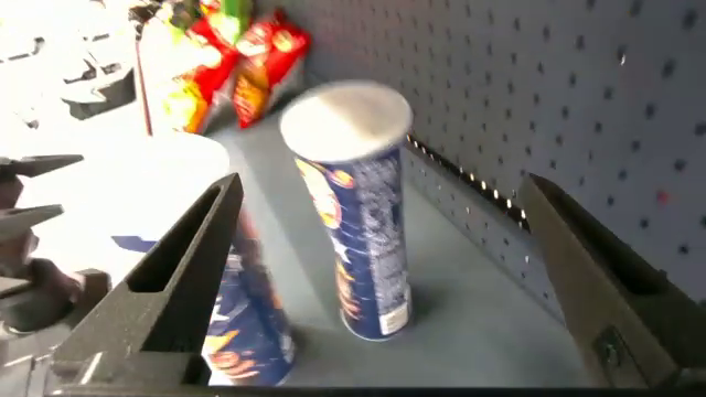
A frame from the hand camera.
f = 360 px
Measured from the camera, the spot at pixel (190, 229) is 10 cm away.
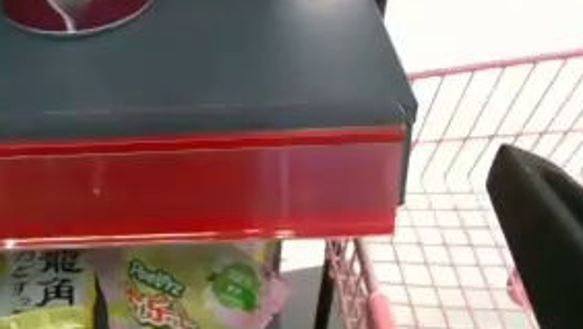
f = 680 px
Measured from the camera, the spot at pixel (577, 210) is 11 cm away.
